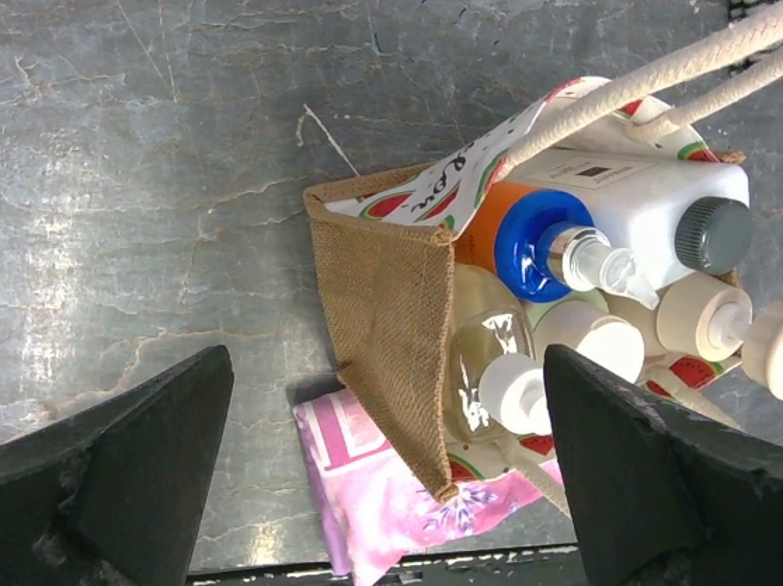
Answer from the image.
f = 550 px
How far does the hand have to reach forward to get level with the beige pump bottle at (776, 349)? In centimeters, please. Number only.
4.8
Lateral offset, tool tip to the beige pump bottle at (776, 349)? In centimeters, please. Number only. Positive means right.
+17.4
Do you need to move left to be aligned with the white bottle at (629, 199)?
nope
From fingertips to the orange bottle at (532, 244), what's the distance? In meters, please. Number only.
0.131
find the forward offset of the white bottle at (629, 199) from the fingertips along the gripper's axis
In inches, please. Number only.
4.5
